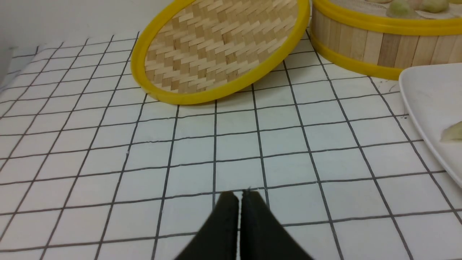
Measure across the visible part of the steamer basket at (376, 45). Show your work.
Actual size ≈ 7.1 cm
Edge pixels: (380, 77), (389, 17)
Size in pixels = √((389 - 380)² + (77 - 17)²) = 61 px
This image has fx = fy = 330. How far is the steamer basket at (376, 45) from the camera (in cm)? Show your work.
Depth = focal length · actual size / size in pixels = 330 · 7.1 / 61 = 38.4 cm
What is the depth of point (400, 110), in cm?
35.0
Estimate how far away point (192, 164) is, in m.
0.33
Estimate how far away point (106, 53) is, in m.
0.55
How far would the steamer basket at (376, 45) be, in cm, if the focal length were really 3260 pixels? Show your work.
Depth = focal length · actual size / size in pixels = 3260 · 7.1 / 61 = 379.4 cm
